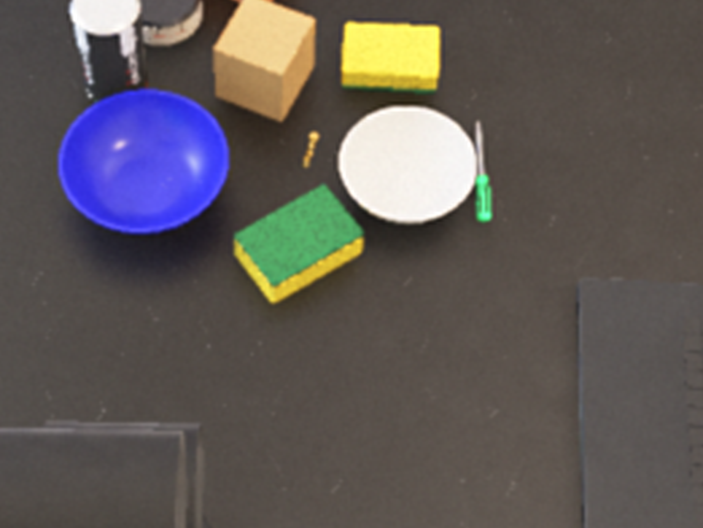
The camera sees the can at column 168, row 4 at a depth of 1.6m.
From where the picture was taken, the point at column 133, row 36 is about 1.5m away.
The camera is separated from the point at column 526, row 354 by 1.4m.
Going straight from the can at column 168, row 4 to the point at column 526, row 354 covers 0.5m.
